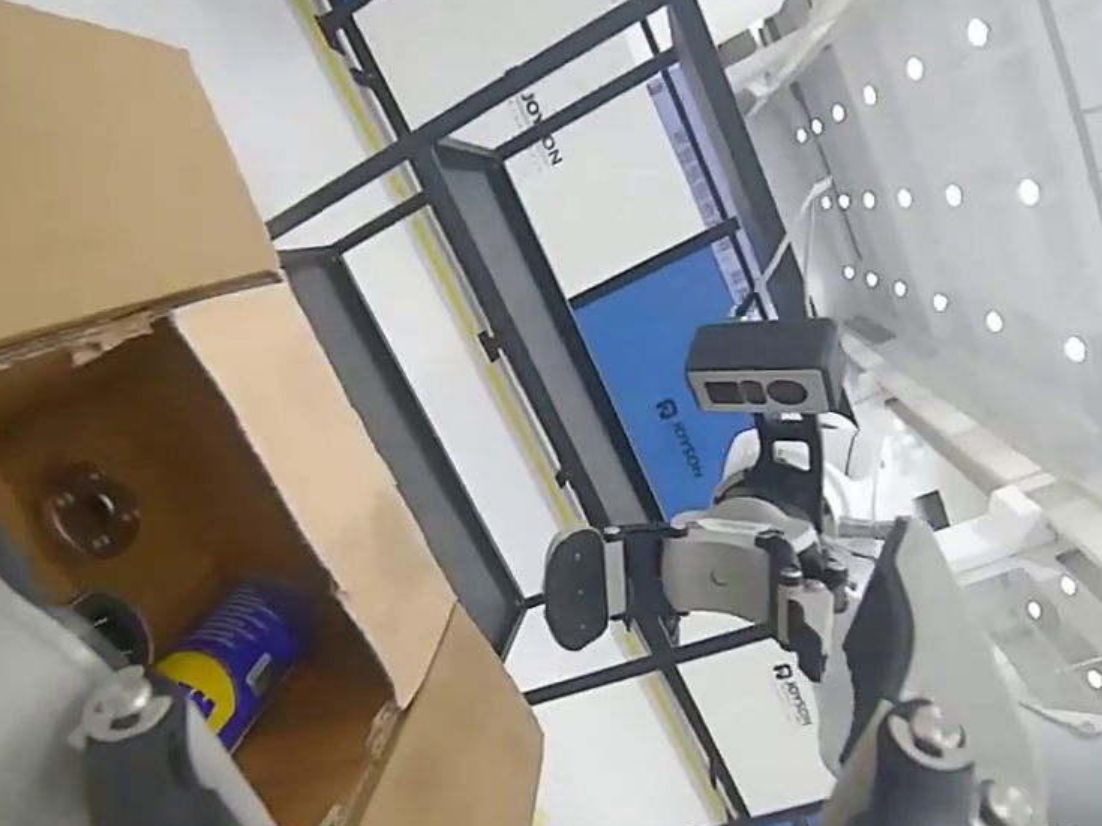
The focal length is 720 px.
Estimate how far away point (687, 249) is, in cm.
287.5
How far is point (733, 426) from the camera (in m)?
3.111
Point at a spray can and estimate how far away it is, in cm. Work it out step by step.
Pixel: (234, 661)
Edge pixels: (208, 612), (276, 684)
Apparent size = sqrt((276 - 208)^2 + (684 - 612)^2) = 99 px
True size ≈ 5.9 cm
Depth = focal length * true size / apparent size = 720 * 5.9 / 99 = 42.9 cm
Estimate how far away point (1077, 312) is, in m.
4.797
